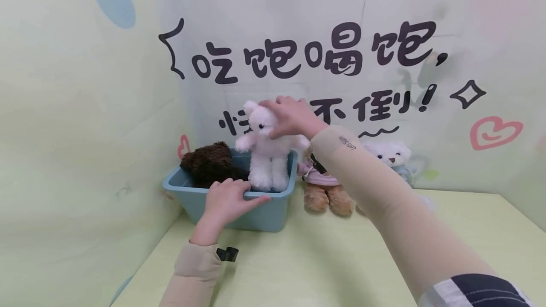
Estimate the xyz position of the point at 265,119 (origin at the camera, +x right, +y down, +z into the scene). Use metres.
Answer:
(-0.034, -0.083, 0.469)

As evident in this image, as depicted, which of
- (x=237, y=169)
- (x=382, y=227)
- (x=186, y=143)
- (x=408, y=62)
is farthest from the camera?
(x=237, y=169)

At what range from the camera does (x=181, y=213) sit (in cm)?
63.8

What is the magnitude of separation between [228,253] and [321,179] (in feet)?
1.128

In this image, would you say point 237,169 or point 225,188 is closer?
point 225,188

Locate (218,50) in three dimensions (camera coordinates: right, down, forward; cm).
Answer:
(-15.9, -28.6, 52.3)

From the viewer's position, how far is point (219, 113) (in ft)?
2.070

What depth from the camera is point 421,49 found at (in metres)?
0.501

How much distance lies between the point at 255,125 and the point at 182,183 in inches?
10.61

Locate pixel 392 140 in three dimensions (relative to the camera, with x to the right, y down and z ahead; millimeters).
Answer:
(353, -39, 640)

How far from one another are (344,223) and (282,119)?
37.5cm

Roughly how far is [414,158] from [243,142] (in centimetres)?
54.6

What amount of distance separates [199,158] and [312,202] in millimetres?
346

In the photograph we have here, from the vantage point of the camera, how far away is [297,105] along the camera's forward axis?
0.439m

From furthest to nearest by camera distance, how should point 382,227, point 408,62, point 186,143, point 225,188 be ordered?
1. point 186,143
2. point 408,62
3. point 225,188
4. point 382,227

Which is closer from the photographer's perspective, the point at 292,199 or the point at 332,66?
the point at 332,66

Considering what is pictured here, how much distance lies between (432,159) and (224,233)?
2.229 ft

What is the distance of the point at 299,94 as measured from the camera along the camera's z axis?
1.961ft

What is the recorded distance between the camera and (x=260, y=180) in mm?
548

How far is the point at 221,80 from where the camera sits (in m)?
0.568

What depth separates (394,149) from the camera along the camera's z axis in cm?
60.8

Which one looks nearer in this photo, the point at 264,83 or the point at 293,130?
the point at 293,130

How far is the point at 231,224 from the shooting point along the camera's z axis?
56.7cm
